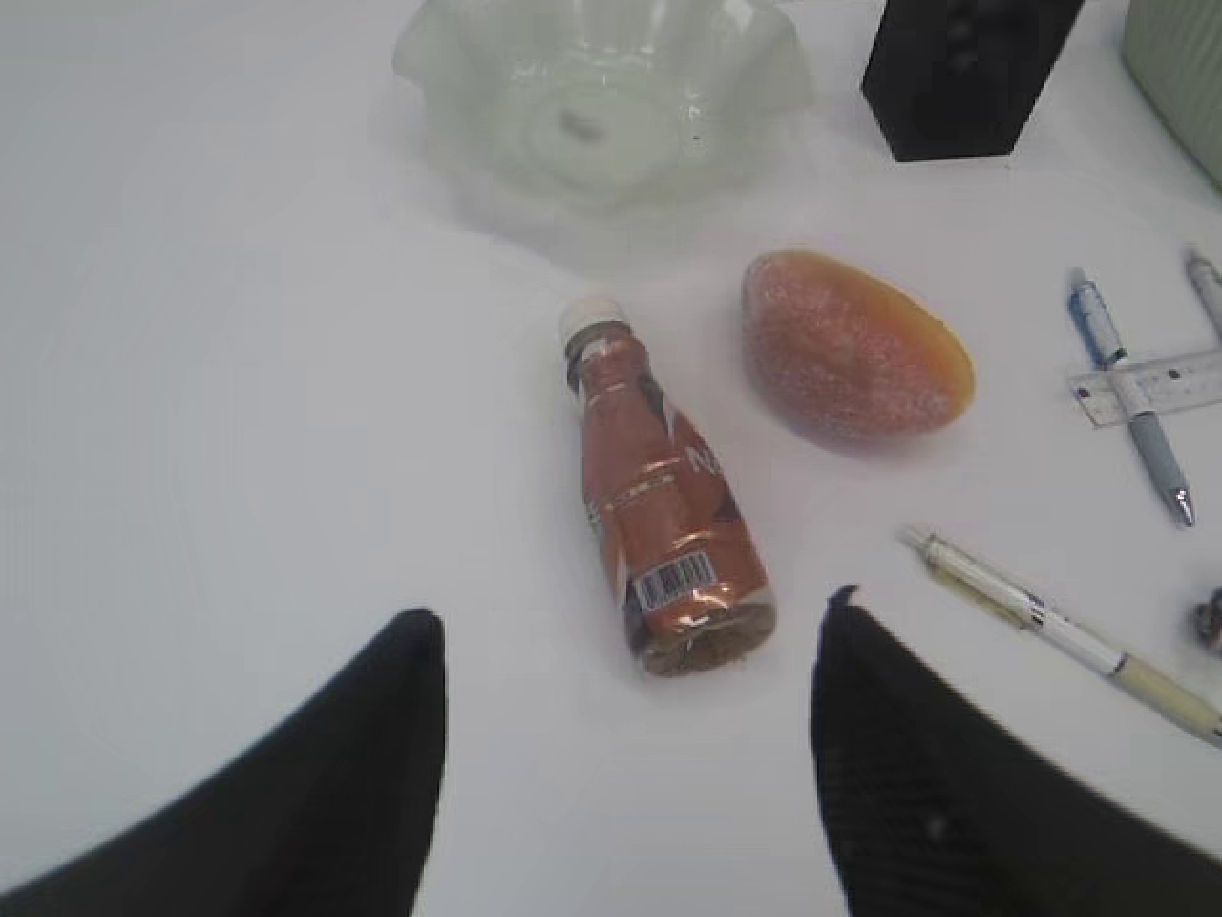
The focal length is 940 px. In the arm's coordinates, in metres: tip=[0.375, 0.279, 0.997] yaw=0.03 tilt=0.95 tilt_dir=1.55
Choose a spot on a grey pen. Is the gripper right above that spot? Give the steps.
Grey pen: pixel (1089, 306)
Going straight down, the gripper lands at: (557, 909)
Error right in the picture ~ 0.253 m
Error up in the picture ~ 0.275 m
Picture right, in the arm's axes = (cos(yaw), sin(yaw)) = (cos(0.03), sin(0.03)) = (1.000, 0.030)
Picture up, in the arm's axes = (-sin(yaw), cos(yaw)) = (-0.030, 1.000)
Move = error right * picture right + error up * picture up = 0.253 * (1.000, 0.030) + 0.275 * (-0.030, 1.000) = (0.245, 0.283) m
Target = tip + move = (0.375, 0.279) + (0.245, 0.283) = (0.620, 0.562) m
Distance to move = sqrt(0.245**2 + 0.283**2) = 0.374 m
Lined up (within 0.02 m)? 0.374 >= 0.02, so no
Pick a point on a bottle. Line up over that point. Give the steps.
Bottle: pixel (684, 572)
Going straight down, the gripper lands at: (557, 909)
Error right in the picture ~ 0.038 m
Error up in the picture ~ 0.099 m
Picture right, in the arm's axes = (cos(yaw), sin(yaw)) = (cos(0.03), sin(0.03)) = (1.000, 0.030)
Picture up, in the arm's axes = (-sin(yaw), cos(yaw)) = (-0.030, 1.000)
Move = error right * picture right + error up * picture up = 0.038 * (1.000, 0.030) + 0.099 * (-0.030, 1.000) = (0.035, 0.100) m
Target = tip + move = (0.375, 0.279) + (0.035, 0.100) = (0.410, 0.379) m
Distance to move = sqrt(0.035**2 + 0.100**2) = 0.106 m
Already lined up (within 0.02 m)? 0.106 >= 0.02, so no
